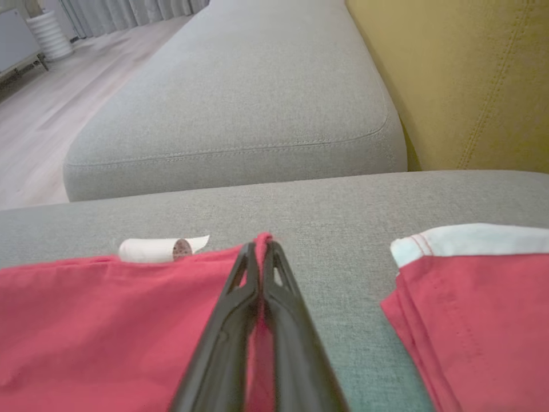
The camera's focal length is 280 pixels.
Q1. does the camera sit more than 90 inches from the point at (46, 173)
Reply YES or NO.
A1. NO

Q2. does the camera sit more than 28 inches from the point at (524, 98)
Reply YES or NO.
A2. NO

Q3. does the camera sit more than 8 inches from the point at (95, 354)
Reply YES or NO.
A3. NO

